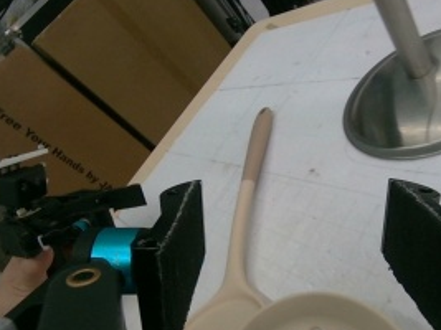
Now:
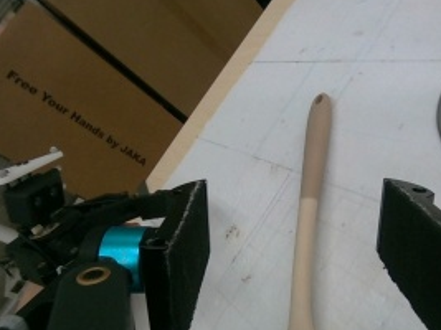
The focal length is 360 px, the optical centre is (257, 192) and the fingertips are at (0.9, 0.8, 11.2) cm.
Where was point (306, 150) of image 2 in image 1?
[249, 148]
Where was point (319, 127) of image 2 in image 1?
[261, 131]
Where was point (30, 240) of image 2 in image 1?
[15, 219]
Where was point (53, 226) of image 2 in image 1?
[35, 210]
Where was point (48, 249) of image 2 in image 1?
[31, 224]
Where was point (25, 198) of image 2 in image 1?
[13, 183]
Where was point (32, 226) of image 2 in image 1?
[16, 209]
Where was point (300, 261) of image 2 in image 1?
[237, 225]
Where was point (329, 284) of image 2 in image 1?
[260, 244]
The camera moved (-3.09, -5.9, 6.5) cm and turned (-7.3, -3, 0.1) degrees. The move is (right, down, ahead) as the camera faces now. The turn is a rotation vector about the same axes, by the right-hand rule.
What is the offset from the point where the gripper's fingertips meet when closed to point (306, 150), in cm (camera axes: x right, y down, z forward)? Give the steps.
Match in image 1: (249, 148)
Lens distortion: small
Without the rotation = (249, 148) rotated by (7.3, 3, -0.1) degrees = (268, 100)
Shift in y = 100 − 150 = -50 px
Pixels from centre = 100 − 192 = -92 px
Depth = (focal length × move down − pixels from centre × move ahead) / shift = (360 × (-5.9) − (-92) × 6.5) / (-50) = (-2124 − (-598)) / (-50) = -1526 / (-50) = 30.5 cm
Right of the camera = (x − centre x) × depth / focal length = (306 − 257) × 30.5 / 360 = 4.2 cm
Down from the camera = (y − centre y) × depth / focal length = (150 − 192) × 30.5 / 360 = -3.6 cm
From the fingertips = (right, down, depth) − fingertips = (4.2, -3.6, 30.5) − (0.9, 0.8, 11.2) = (3.3, -4.4, 19.3) cm
If I closed now, would that point be between the fingertips? no
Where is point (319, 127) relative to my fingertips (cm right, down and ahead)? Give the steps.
Match in image 1: (261, 131)
Lens distortion: small
Without the rotation = (261, 131) rotated by (7.3, 3, -0.1) degrees = (280, 82)
Shift in y = 82 − 127 = -45 px
Pixels from centre = 82 − 192 = -110 px
Depth = (focal length × move down − pixels from centre × move ahead) / shift = (360 × (-5.9) − (-110) × 6.5) / (-45) = (-2124 − (-715)) / (-45) = -1409 / (-45) = 31.3 cm
Right of the camera = (x − centre x) × depth / focal length = (319 − 257) × 31.3 / 360 = 5.4 cm
Down from the camera = (y − centre y) × depth / focal length = (127 − 192) × 31.3 / 360 = -5.7 cm
From the fingertips = (right, down, depth) − fingertips = (5.4, -5.7, 31.3) − (0.9, 0.8, 11.2) = (4.5, -6.5, 20.1) cm
If I closed now, would that point be between the fingertips? no
